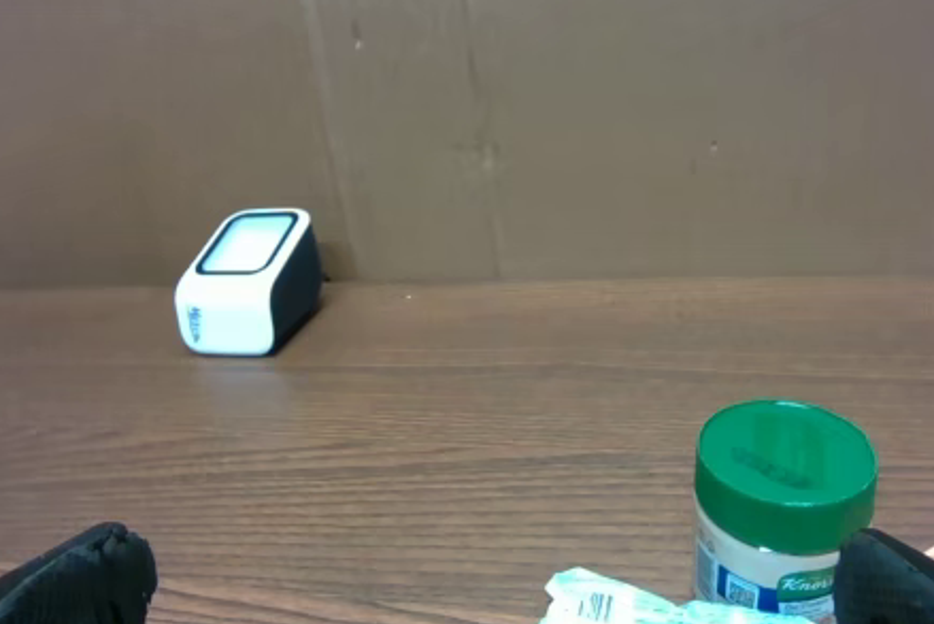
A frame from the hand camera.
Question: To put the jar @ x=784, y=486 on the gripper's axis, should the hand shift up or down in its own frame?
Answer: Move the gripper down.

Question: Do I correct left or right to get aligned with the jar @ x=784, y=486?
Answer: Easy: right.

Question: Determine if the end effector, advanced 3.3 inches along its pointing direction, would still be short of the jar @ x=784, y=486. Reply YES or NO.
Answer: YES.

